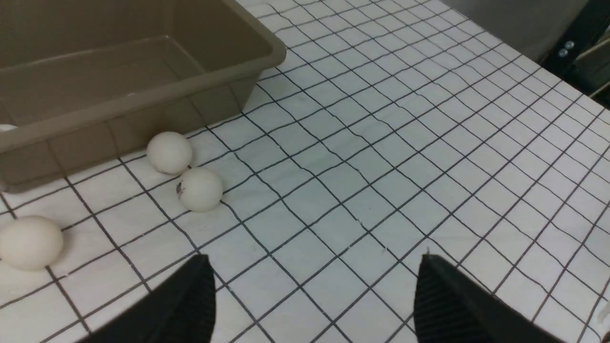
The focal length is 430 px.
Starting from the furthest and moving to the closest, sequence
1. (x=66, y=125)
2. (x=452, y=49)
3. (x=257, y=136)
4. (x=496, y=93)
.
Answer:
(x=452, y=49) → (x=496, y=93) → (x=257, y=136) → (x=66, y=125)

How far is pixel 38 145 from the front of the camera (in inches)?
12.31

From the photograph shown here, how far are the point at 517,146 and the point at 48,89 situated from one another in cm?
55.6

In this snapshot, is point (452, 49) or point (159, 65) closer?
point (159, 65)

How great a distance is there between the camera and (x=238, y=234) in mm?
381

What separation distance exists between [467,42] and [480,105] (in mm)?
181

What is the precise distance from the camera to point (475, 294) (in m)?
0.092

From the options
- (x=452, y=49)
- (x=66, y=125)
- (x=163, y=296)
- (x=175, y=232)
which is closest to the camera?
(x=163, y=296)

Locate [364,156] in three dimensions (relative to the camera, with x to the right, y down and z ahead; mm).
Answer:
(65, -23, 487)

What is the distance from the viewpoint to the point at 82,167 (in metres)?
0.379

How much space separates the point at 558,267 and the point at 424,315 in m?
0.415

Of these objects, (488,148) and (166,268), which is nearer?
(166,268)

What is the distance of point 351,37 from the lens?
2.154 ft

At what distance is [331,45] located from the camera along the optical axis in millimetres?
629

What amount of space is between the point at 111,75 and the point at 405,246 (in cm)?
35.7

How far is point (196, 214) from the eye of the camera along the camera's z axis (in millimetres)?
384

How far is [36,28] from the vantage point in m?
0.434

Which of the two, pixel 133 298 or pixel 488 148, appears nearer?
pixel 133 298

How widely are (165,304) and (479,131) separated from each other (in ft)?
1.827

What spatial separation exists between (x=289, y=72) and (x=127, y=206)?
0.921 ft

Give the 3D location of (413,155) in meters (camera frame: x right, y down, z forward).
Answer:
(0.126, -0.026, 0.510)

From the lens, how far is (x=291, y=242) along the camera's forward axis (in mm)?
389

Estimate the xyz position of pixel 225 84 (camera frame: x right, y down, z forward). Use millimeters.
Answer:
(-74, -85, 394)
